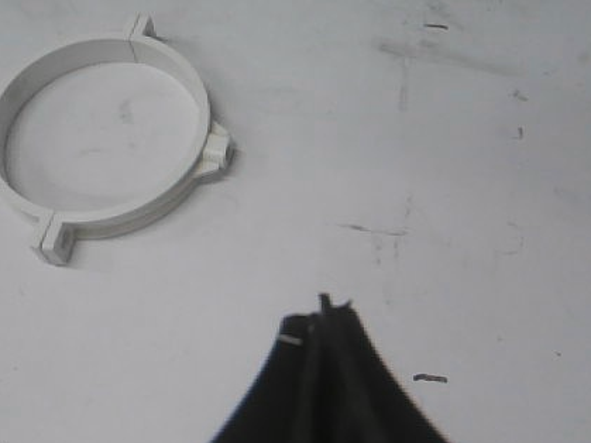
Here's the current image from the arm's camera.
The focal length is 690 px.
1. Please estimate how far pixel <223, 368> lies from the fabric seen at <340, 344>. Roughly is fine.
I don't see the fabric anywhere in the frame.
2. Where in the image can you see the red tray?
This image doesn't seem to have a red tray in it.
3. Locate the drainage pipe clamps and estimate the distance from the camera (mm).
<99, 140>, 391mm
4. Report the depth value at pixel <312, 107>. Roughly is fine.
That's 399mm.
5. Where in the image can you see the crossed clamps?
This photo doesn't show any crossed clamps.
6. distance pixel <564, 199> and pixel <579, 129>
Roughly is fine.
Best guess: 47mm.
